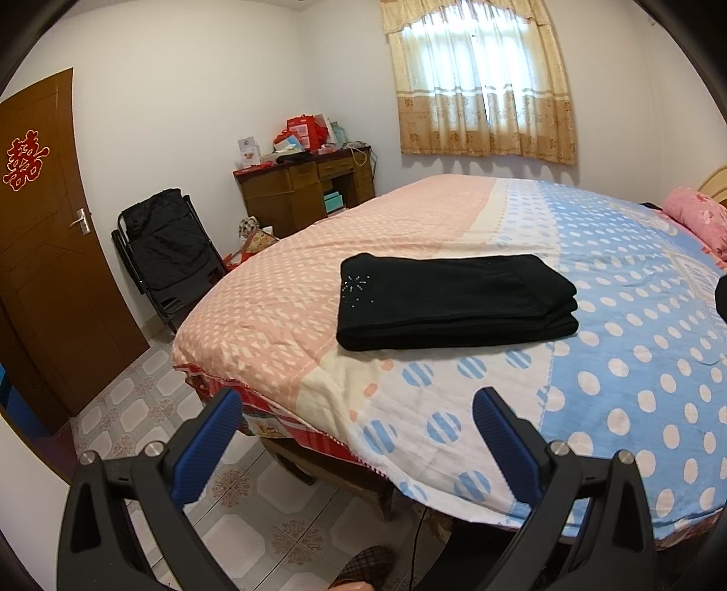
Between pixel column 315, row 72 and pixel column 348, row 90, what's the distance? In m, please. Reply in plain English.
My estimate is 0.49 metres.
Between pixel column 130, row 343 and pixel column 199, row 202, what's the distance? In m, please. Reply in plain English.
My estimate is 1.09 metres.
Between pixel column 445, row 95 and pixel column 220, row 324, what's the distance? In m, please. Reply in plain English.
My estimate is 2.42 metres.
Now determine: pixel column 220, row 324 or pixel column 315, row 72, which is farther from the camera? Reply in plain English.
Looks like pixel column 315, row 72.
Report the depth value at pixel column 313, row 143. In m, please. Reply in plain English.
2.11 metres, roughly.
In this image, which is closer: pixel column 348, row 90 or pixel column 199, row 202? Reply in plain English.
Pixel column 199, row 202, by the look of it.
